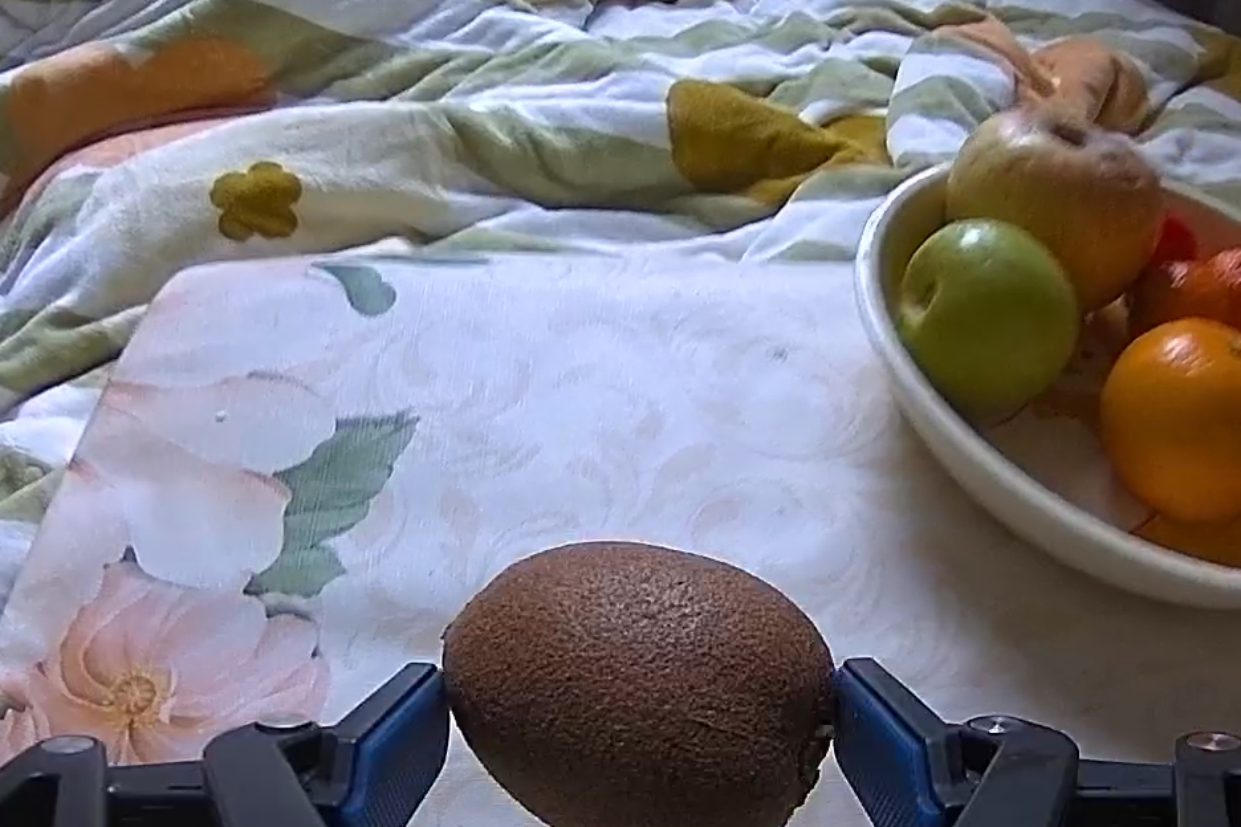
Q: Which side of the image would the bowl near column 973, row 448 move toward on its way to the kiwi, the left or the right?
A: left
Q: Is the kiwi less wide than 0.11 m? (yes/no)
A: yes
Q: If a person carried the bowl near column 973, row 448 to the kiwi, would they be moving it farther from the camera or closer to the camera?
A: closer
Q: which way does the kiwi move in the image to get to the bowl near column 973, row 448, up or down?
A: up
